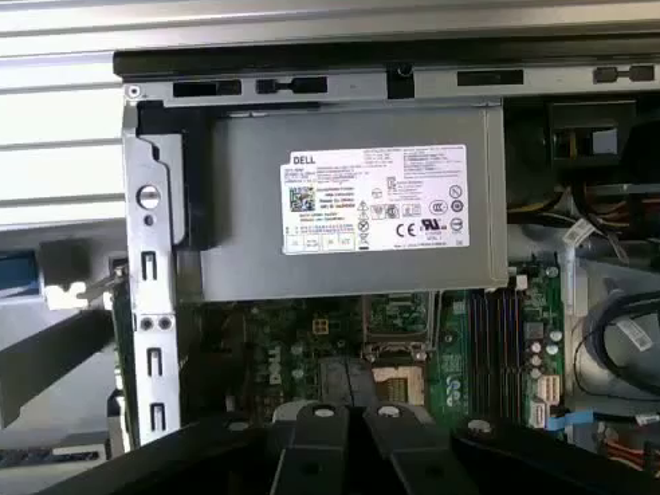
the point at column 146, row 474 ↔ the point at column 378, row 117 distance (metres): 0.166
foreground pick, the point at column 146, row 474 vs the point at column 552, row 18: point at column 146, row 474
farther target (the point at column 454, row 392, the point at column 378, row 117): point at column 454, row 392
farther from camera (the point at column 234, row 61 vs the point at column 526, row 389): point at column 526, row 389
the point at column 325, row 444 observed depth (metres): 0.103
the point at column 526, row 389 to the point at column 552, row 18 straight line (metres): 0.260
